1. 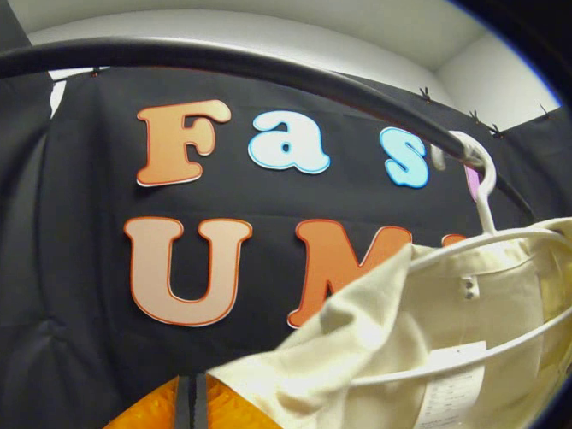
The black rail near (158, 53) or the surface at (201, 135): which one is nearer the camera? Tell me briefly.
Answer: Closer: the black rail near (158, 53)
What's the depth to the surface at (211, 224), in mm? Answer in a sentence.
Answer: The camera is 704 mm from the surface at (211, 224).
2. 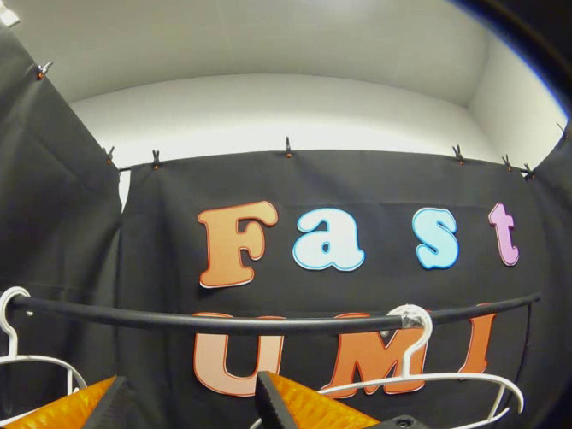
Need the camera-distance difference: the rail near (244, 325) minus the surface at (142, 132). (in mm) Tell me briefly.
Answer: -1113 mm, approximately.
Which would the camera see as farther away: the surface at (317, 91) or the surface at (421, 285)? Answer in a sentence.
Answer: That would be the surface at (317, 91).
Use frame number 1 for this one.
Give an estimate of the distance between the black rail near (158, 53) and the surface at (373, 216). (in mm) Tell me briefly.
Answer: Around 787 mm.
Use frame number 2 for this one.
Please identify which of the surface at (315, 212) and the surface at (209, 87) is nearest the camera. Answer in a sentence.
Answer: The closer one is the surface at (315, 212).
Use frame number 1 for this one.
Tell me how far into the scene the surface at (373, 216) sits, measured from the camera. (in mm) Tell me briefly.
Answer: Looks like 811 mm.
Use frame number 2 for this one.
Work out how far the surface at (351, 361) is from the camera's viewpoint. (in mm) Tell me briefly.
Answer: About 726 mm from the camera.
